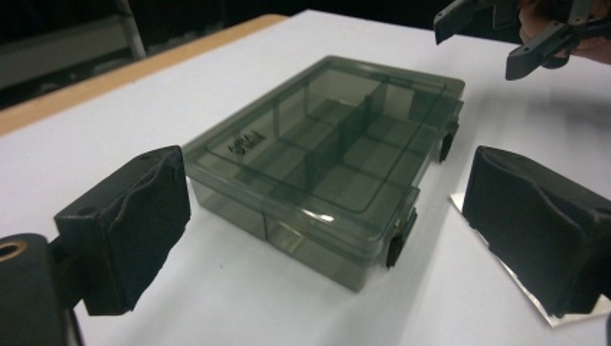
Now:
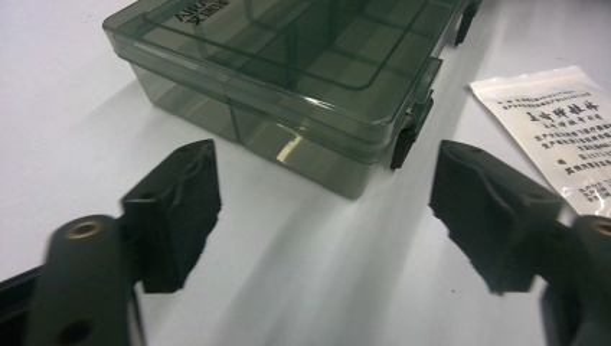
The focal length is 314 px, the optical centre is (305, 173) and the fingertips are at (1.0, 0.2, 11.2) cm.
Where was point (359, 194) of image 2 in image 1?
[360, 288]
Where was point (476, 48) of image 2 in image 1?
[457, 164]
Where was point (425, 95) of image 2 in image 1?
[408, 214]
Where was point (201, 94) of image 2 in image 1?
[234, 201]
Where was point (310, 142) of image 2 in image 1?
[320, 246]
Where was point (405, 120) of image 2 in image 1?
[394, 232]
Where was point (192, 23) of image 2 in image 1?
[240, 154]
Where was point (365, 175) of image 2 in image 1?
[363, 275]
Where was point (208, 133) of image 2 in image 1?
[241, 230]
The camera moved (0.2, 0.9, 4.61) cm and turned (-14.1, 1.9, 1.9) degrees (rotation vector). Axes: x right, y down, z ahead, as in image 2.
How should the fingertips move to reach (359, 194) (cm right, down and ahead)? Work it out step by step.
In image 1: (360, 288)
Lens distortion: small
Corrected for the turn = (360, 288) rotated by (14.1, -1.9, -1.9) degrees = (349, 204)
Shift in x = 349 - 359 = -10 px
Pixels from centre = 349 - 305 = 44 px
Depth = (focal length * move right - pixels from centre * move ahead) / shift = (314 * 0.2 - 44 * 4.61) / (-10) = (62.8 - 202.84) / (-10) = -140.04 / (-10) = 14.0 cm
Right of the camera = (x - centre x) * depth / focal length = (359 - 305) * 14.0 / 314 = 2.4 cm
Down from the camera = (y - centre y) * depth / focal length = (194 - 173) * 14.0 / 314 = 0.9 cm
Offset = (right, down, depth) - fingertips = (2.4, 0.9, 14.0) - (1.0, 0.2, 11.2) = (1.4, 0.7, 2.8) cm
Between the fingers? no
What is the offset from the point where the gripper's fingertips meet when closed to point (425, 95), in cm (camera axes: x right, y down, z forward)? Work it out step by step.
In image 1: (408, 214)
Lens distortion: small
Corrected for the turn = (408, 214) rotated by (14.1, -1.9, -1.9) degrees = (397, 133)
Shift in y = 133 - 95 = 38 px
Pixels from centre = 133 - 173 = -40 px
Depth = (focal length * move down - pixels from centre * move ahead) / shift = (314 * 0.9 - (-40) * 4.61) / 38 = (282.6 - (-184.4)) / 38 = 467 / 38 = 12.3 cm
Right of the camera = (x - centre x) * depth / focal length = (425 - 305) * 12.3 / 314 = 4.7 cm
Down from the camera = (y - centre y) * depth / focal length = (95 - 173) * 12.3 / 314 = -3.1 cm
Offset = (right, down, depth) - fingertips = (4.7, -3.1, 12.3) - (1.0, 0.2, 11.2) = (3.7, -3.3, 1.1) cm
Between the fingers? no
